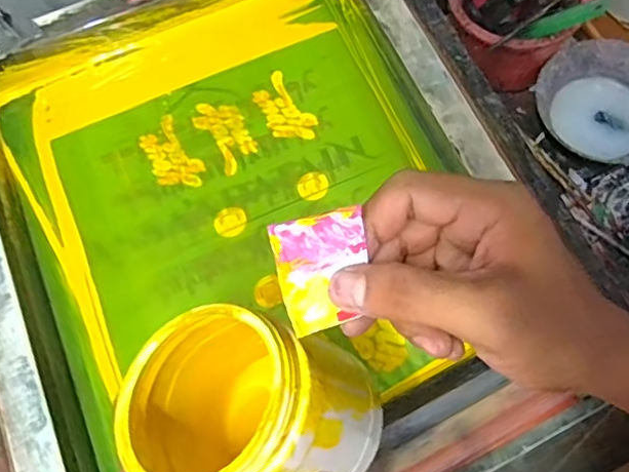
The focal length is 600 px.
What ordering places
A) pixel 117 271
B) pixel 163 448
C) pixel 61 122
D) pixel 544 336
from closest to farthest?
1. pixel 544 336
2. pixel 163 448
3. pixel 117 271
4. pixel 61 122

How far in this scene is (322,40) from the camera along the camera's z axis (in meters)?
0.577

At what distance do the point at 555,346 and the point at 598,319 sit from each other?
0.071 feet

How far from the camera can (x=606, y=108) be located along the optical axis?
0.661 m

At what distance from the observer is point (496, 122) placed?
529 mm

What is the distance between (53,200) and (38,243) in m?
0.039

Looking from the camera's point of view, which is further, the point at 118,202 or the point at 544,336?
the point at 118,202

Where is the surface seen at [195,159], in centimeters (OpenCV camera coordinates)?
(-10.1, -6.9, 55.4)

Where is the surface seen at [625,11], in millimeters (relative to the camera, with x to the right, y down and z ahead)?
(368, -266, 648)

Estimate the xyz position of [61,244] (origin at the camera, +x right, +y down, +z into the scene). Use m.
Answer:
(-0.206, 0.006, 0.545)

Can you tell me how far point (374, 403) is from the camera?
12.73 inches

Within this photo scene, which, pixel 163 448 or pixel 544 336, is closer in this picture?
pixel 544 336

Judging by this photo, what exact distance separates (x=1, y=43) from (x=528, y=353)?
549 mm

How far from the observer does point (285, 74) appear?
57.0cm

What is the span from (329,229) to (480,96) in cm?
35.9

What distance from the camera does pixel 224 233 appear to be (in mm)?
527

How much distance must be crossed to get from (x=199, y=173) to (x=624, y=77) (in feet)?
1.601

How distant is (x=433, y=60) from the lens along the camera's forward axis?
1.661 feet

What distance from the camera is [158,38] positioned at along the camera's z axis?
0.604m

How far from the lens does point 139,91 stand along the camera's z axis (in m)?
0.595

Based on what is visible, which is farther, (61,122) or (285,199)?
(61,122)

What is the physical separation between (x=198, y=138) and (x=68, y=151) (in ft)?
0.384

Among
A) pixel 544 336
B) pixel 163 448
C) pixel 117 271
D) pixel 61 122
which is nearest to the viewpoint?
pixel 544 336
